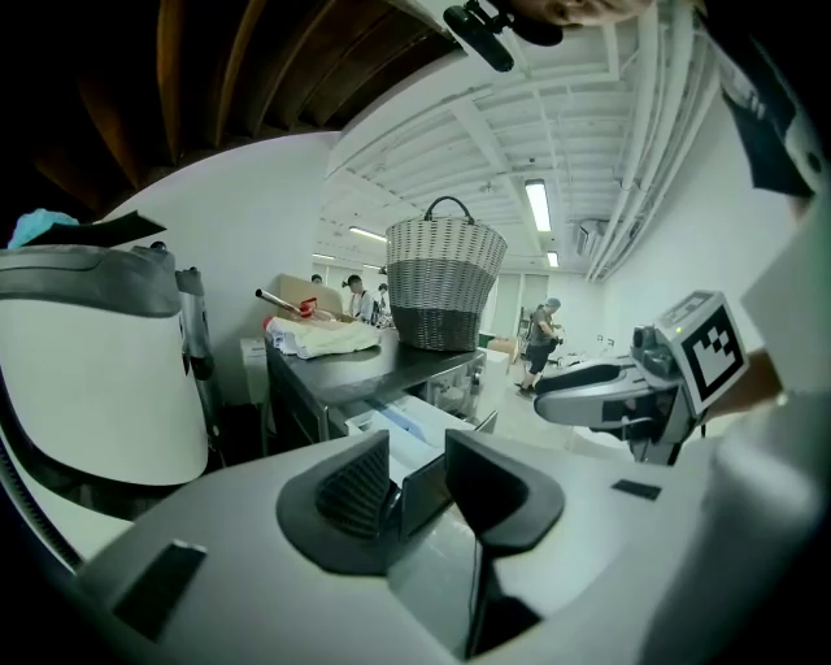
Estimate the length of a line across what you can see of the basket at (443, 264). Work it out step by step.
True span ≈ 37.5 cm
Edge pixels: (388, 273), (497, 273)
Apparent span = 497 - 388 = 109 px
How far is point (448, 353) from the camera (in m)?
0.60
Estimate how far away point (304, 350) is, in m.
0.43
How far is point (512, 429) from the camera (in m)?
1.96
